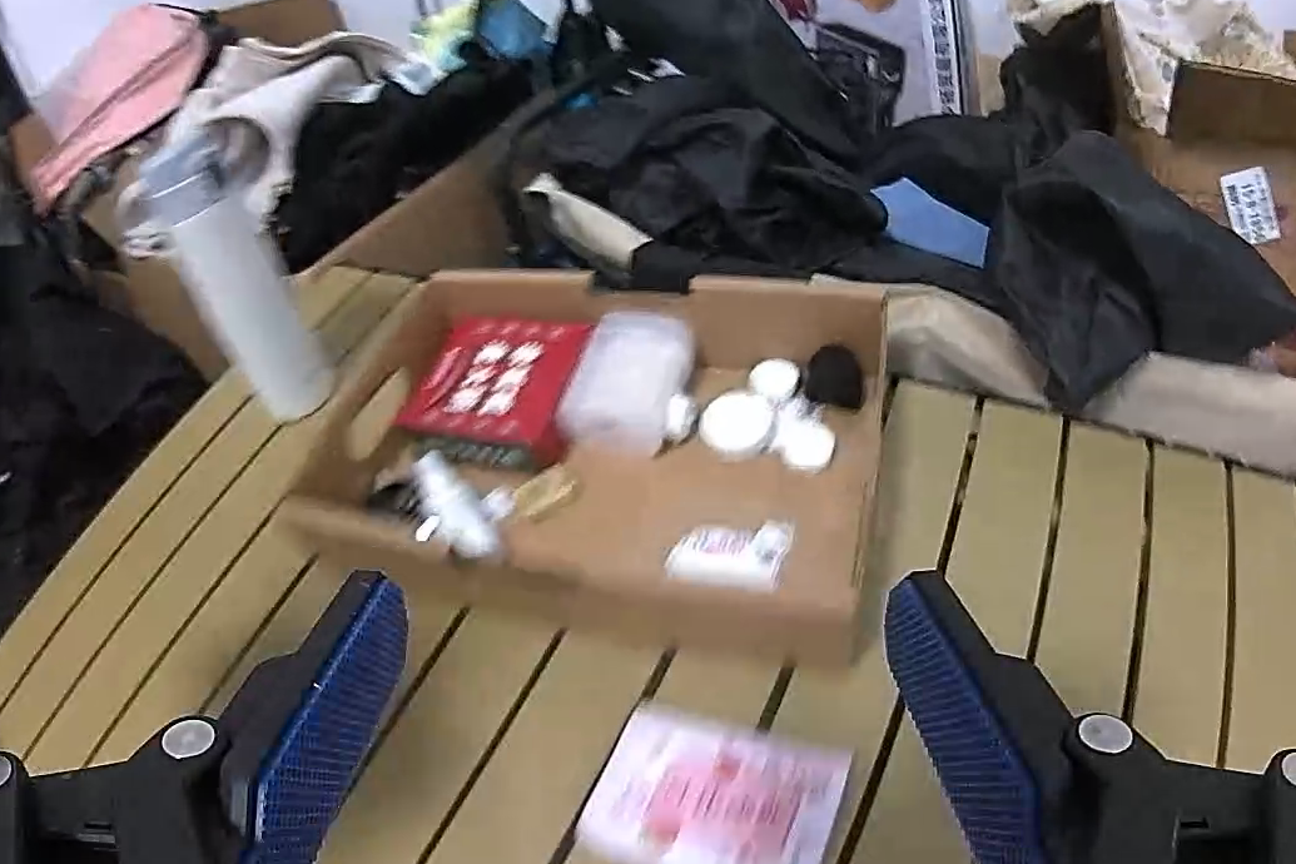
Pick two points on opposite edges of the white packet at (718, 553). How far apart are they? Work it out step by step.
Physical size ~ 6.1 cm
Edges: (670, 550), (783, 558)
Apparent size = sqrt((783 - 670)**2 + (558 - 550)**2) = 113 px
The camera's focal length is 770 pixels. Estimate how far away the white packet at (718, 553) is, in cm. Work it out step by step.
Distance = focal length * physical size / apparent size = 770 * 6.1 / 113 = 41.6 cm
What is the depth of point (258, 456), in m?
0.519
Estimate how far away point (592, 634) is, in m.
0.375
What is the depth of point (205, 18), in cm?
115.4
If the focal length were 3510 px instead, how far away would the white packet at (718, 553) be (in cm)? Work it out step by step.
Distance = focal length * physical size / apparent size = 3510 * 6.1 / 113 = 189.5 cm
